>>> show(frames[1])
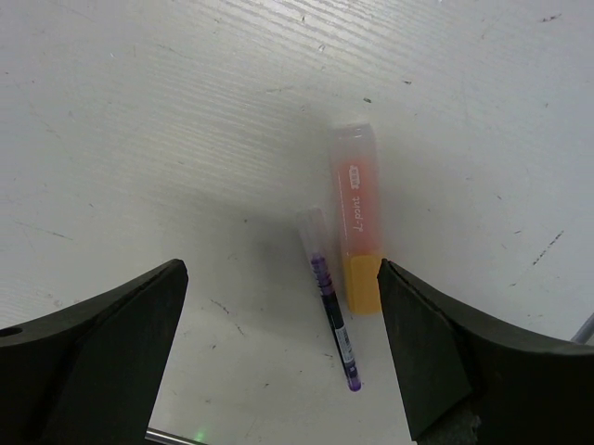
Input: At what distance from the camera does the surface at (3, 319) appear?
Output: Roughly 26.5 centimeters.
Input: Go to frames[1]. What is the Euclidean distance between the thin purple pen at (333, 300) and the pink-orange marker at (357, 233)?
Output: Roughly 5.2 centimeters.
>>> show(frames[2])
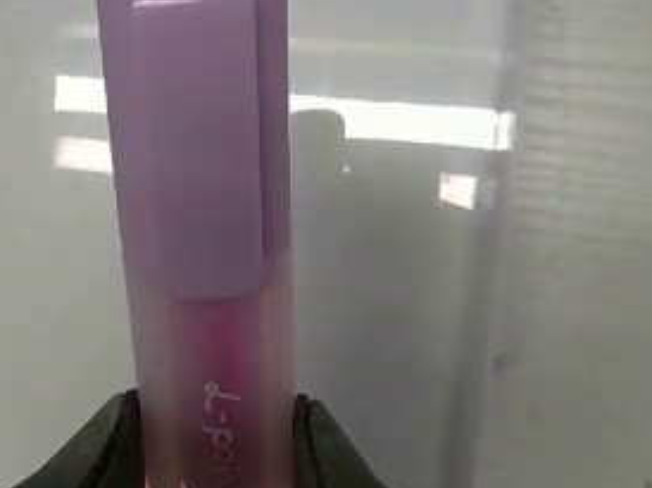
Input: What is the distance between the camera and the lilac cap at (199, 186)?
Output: Roughly 12.5 centimeters.
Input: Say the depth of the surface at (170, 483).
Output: Roughly 14.1 centimeters.
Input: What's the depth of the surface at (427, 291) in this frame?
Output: Roughly 23.7 centimeters.
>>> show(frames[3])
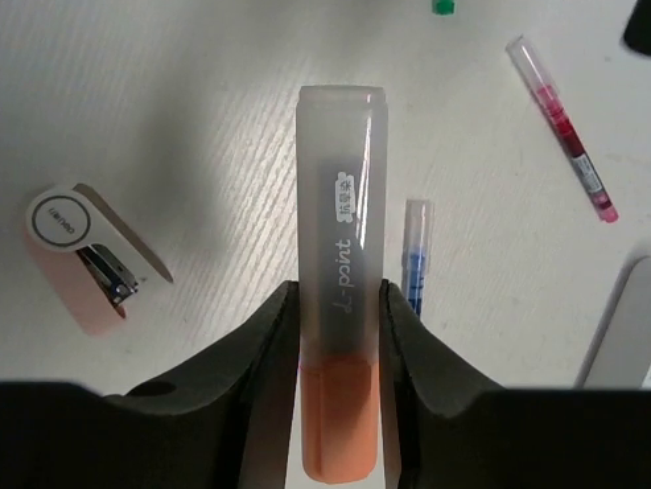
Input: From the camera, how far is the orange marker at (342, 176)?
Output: Roughly 12.9 centimeters.
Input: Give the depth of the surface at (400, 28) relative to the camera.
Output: Roughly 26.9 centimeters.
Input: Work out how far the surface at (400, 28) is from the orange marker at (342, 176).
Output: Roughly 17.5 centimeters.
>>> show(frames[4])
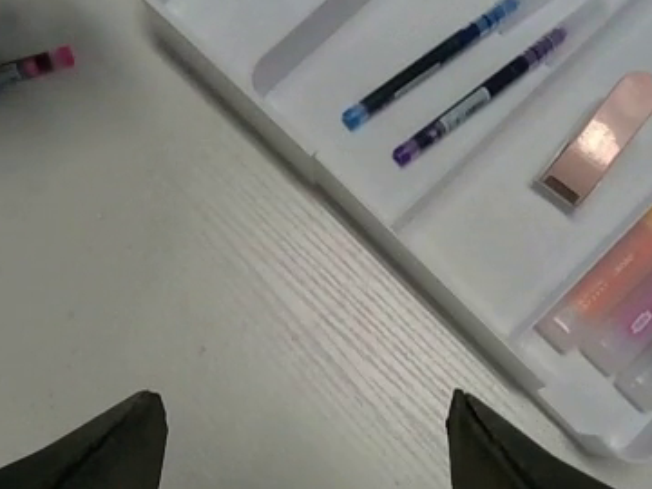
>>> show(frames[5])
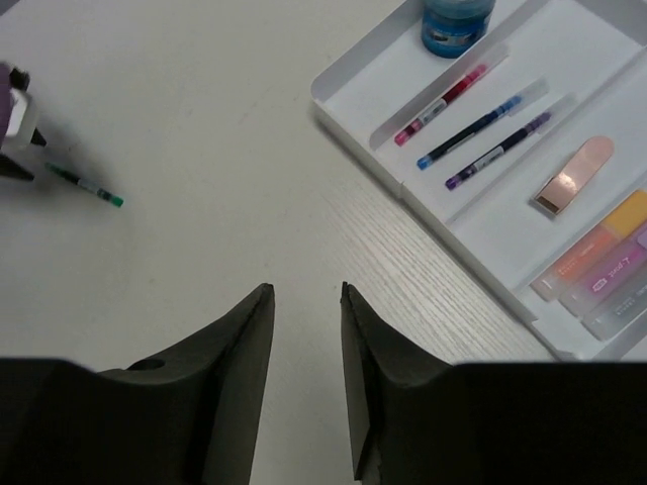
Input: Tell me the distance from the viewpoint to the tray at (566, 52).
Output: Roughly 37.5 centimeters.
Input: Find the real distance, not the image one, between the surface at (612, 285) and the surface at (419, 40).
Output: Roughly 29.4 centimeters.
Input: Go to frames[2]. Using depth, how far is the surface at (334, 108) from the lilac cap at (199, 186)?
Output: Roughly 11.6 centimeters.
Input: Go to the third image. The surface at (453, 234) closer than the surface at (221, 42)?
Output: Nope.
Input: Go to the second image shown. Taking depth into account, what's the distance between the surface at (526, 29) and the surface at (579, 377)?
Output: Roughly 8.7 centimeters.
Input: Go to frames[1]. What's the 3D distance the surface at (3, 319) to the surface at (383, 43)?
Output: Roughly 31.7 centimeters.
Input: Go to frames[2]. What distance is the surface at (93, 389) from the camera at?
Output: Roughly 24.4 centimeters.
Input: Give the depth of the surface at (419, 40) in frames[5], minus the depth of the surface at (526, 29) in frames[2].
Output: 17.2 centimeters.
